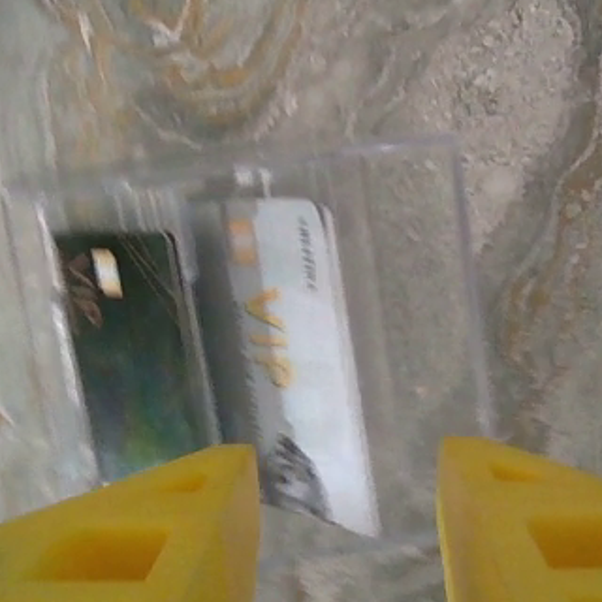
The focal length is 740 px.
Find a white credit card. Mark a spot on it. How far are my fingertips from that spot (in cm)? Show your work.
Where the fingertips would meet: at (349, 474), depth ≈ 9.3 cm
White credit card: at (273, 307), depth ≈ 18.3 cm
Forward = object depth - fingertip depth = 18.3 - 9.3 = 9.0 cm
Right of the fingertips ≈ -1.8 cm
Down from the fingertips ≈ -0.8 cm
Distance = sqrt(forward^2 + right^2 + down^2) = sqrt(9.0^2 + (-1.8)^2 + (-0.8)^2) = 9.2 cm
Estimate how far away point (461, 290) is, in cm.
24.7
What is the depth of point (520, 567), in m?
0.061
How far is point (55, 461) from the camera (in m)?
0.224
